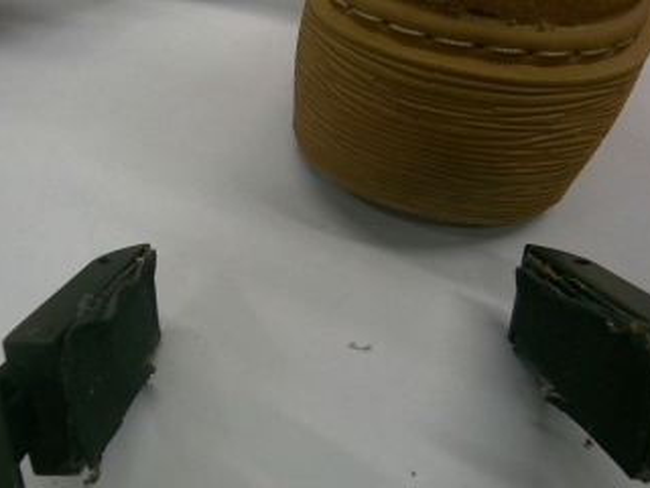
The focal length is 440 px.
The point at (374, 153) sits 10.4cm from the camera.
In camera coordinates, the point at (191, 297) has a depth of 10.6cm.
The point at (494, 35) appears at a camera distance of 8.6cm.
The point at (145, 80) lies at roughly 16.1cm from the camera.
